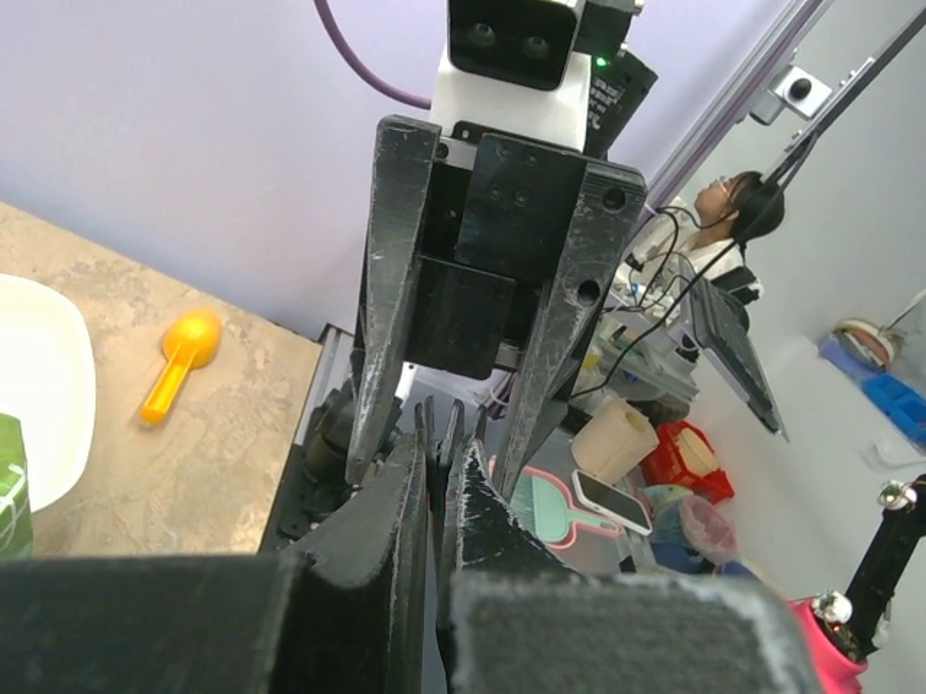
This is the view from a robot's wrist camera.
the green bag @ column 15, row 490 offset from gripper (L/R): 230 millimeters left
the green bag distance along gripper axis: 61 millimeters
